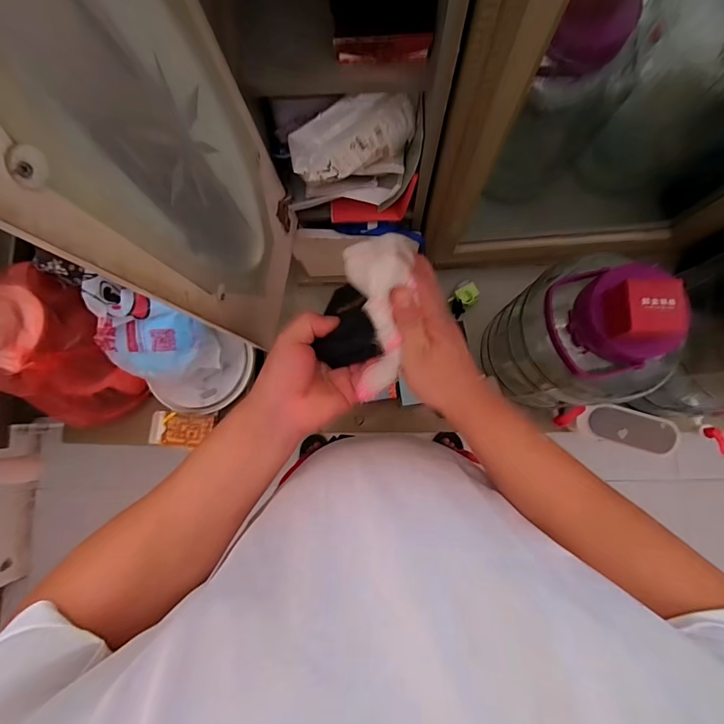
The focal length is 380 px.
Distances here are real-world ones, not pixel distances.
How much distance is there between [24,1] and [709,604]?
0.513m

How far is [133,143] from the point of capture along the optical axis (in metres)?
0.235

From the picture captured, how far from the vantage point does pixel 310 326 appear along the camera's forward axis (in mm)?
349

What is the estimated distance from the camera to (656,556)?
0.283 meters

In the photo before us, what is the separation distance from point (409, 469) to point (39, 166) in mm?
297

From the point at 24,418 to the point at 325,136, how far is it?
77.6 centimetres

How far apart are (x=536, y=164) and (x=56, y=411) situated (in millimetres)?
966

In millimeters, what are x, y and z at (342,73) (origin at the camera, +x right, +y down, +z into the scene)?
(-22, -335, 439)

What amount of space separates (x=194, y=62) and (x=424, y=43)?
22.2 centimetres

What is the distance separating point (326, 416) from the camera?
1.136 feet

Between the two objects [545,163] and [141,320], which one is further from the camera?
[545,163]

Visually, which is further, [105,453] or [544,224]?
[105,453]

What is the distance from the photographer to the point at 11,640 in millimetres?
228

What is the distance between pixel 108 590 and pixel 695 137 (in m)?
1.089

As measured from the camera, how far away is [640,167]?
0.805 meters

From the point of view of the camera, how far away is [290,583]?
21.1 centimetres

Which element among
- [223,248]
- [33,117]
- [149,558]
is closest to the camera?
[33,117]

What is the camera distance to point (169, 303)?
30.2 centimetres

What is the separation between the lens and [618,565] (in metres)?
0.288

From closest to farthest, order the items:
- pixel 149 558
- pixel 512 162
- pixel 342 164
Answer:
pixel 149 558, pixel 342 164, pixel 512 162

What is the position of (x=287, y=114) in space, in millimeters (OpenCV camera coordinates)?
(-93, -307, 468)

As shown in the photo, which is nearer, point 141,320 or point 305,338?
point 305,338

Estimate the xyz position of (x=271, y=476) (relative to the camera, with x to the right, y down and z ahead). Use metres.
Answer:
(-0.081, 0.103, 0.338)
